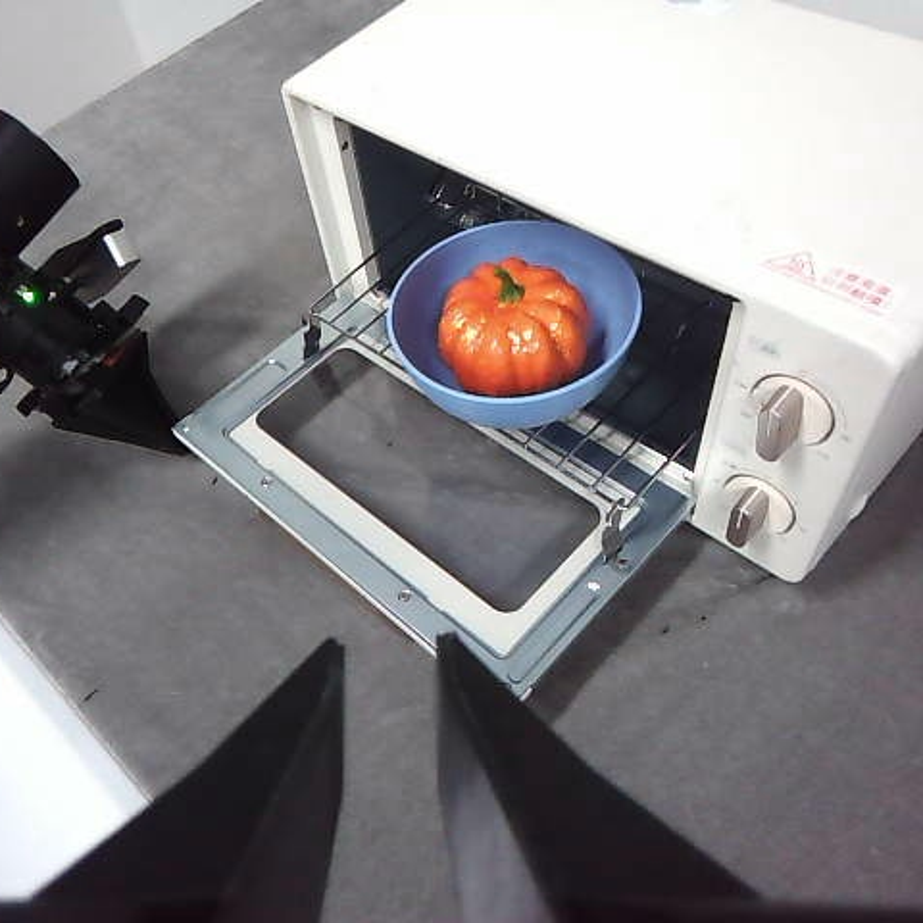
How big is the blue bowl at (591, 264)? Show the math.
True size ≈ 12.8 cm
Opposite edges: (412, 374), (629, 266)
Size in the image = √((629 − 412)² + (374 − 266)²) = 242 px
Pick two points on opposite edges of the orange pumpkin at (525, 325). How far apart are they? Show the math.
True size ≈ 7.8 cm
Opposite edges: (439, 325), (587, 325)
Size in the image = 587 − 439 = 148 px
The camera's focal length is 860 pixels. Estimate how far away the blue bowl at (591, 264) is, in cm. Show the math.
Depth = focal length × true size / size in the image = 860 × 12.8 / 242 = 45.5 cm
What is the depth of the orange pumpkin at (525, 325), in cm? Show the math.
Depth = focal length × true size / size in the image = 860 × 7.8 / 148 = 45.3 cm
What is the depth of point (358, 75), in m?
0.491
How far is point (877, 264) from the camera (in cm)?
35.3
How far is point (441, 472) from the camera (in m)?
0.574
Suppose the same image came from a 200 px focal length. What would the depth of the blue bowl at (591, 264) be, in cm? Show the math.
Depth = focal length × true size / size in the image = 200 × 12.8 / 242 = 10.6 cm
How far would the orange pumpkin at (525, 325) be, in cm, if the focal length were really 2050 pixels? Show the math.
Depth = focal length × true size / size in the image = 2050 × 7.8 / 148 = 108.0 cm
